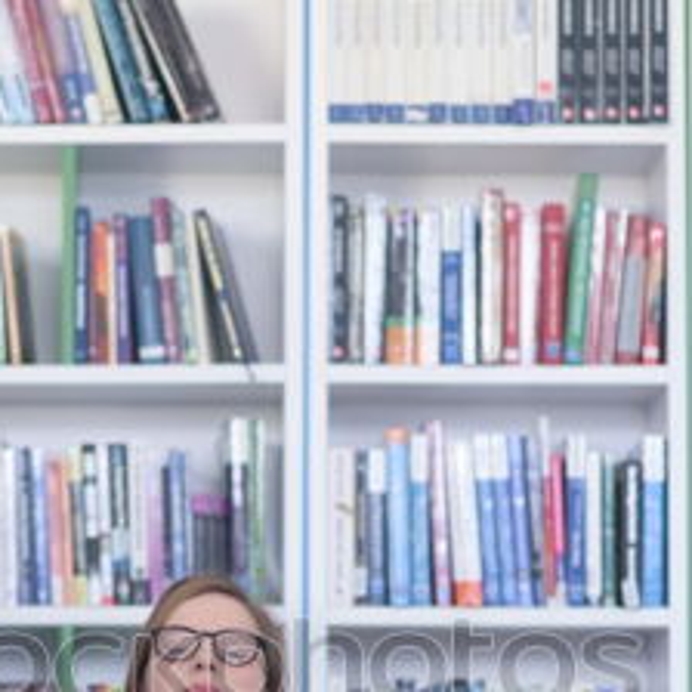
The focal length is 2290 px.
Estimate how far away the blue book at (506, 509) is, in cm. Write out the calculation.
Endpoints: (500, 434), (510, 605)
True size ≈ 28.6 cm
Size in the image = √((510 − 500)² + (605 − 434)²) = 171 px
Distance = focal length × true size / size in the image = 2290 × 28.6 / 171 = 383.0 cm
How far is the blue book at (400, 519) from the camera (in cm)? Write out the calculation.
Endpoints: (396, 430), (400, 607)
True size ≈ 29.6 cm
Size in the image = √((400 − 396)² + (607 − 430)²) = 177 px
Distance = focal length × true size / size in the image = 2290 × 29.6 / 177 = 383.0 cm
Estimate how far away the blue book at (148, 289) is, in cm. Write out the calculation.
Endpoints: (137, 214), (151, 363)
True size ≈ 25.0 cm
Size in the image = √((151 − 137)² + (363 − 214)²) = 150 px
Distance = focal length × true size / size in the image = 2290 × 25.0 / 150 = 381.7 cm
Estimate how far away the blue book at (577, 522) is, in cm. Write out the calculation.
Endpoints: (574, 438), (576, 606)
True size ≈ 28.1 cm
Size in the image = √((576 − 574)² + (606 − 438)²) = 168 px
Distance = focal length × true size / size in the image = 2290 × 28.1 / 168 = 383.0 cm
